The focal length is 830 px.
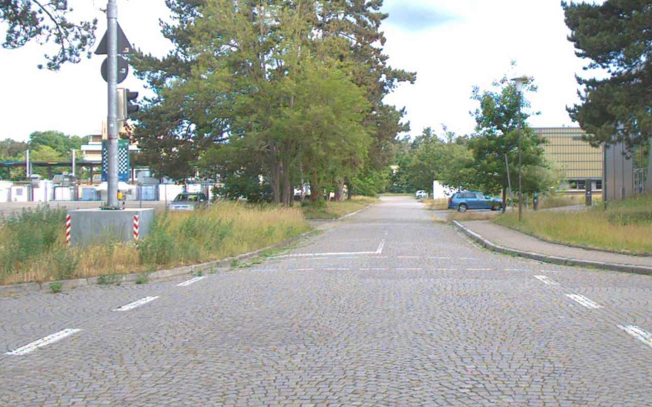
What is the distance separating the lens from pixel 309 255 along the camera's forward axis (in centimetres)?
2022

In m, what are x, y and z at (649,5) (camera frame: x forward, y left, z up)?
(28.91, -11.57, 6.78)

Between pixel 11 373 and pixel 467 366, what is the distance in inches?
152

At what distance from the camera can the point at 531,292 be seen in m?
12.0

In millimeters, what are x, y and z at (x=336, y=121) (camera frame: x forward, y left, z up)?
(43780, -565, 4132)

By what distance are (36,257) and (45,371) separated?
833 cm

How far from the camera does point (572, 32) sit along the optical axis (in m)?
33.5

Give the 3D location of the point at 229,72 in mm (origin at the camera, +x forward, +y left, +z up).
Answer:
(45785, 5247, 6804)

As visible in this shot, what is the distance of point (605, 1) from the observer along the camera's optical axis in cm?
3438

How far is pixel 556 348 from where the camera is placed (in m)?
7.64

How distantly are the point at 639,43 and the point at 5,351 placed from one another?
26.5 meters

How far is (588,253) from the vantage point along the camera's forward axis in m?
19.3

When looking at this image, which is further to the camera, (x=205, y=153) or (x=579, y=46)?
(x=205, y=153)

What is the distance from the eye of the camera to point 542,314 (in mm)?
9780

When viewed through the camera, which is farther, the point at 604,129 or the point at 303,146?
the point at 303,146

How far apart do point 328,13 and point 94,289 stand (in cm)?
4731

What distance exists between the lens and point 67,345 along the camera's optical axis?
331 inches

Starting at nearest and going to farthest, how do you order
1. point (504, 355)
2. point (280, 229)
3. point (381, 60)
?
point (504, 355), point (280, 229), point (381, 60)

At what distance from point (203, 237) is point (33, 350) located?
34.1ft

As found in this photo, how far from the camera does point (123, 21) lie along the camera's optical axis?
18.1 metres

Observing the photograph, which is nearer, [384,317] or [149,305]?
[384,317]

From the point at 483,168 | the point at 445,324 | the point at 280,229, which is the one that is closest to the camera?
the point at 445,324

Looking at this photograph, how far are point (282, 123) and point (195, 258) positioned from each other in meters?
28.2
